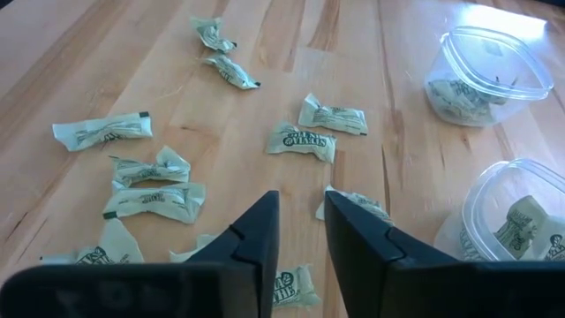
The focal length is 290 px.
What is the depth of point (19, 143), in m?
0.192
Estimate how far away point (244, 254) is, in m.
0.061
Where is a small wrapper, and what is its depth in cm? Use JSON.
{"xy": [79, 135], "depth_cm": 19.5}
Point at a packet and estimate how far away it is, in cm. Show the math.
Location: (344, 119)
Edges: (302, 108), (366, 124)
Size in the image = √((366 - 302)² + (124 - 108)²) = 66 px
True size ≈ 5.6 cm
Distance from the camera = focal length × true size / size in the image = 290 × 5.6 / 66 = 24.6 cm
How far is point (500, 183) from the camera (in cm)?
18.1
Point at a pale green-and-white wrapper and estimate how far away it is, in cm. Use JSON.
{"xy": [175, 201], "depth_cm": 17.8}
